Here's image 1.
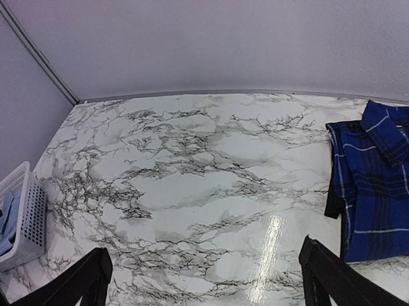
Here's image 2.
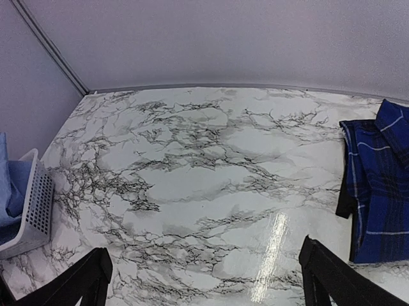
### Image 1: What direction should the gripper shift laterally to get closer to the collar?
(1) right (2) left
(1) right

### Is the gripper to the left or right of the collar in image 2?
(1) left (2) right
(1) left

